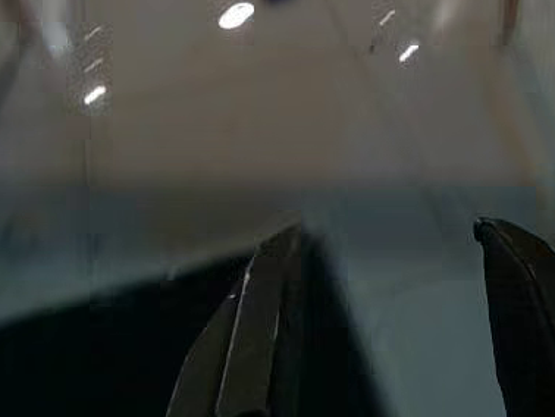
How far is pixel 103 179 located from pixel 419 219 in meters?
0.518

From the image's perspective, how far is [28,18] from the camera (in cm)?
131.2

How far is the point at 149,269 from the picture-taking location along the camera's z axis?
91.4 cm

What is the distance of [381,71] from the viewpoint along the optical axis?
1.131 metres

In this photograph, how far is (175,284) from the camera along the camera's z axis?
89.7cm

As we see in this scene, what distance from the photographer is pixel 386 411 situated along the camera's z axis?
0.767 metres

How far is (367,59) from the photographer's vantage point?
1.152 m

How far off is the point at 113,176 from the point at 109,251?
144 millimetres

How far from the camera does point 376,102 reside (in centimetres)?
107.8

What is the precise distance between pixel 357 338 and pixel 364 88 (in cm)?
49.1

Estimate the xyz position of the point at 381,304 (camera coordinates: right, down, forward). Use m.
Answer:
(0.147, 0.135, 0.847)

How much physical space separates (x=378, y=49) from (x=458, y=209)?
0.417 metres

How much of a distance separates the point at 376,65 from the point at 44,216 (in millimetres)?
644

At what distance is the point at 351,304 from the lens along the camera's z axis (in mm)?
853

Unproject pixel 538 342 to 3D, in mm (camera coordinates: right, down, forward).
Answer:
(34, 18, 77)

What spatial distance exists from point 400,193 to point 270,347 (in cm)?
89.5

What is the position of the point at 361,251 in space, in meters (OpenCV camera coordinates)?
(0.127, 0.064, 0.896)

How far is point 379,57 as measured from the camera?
115.2 cm
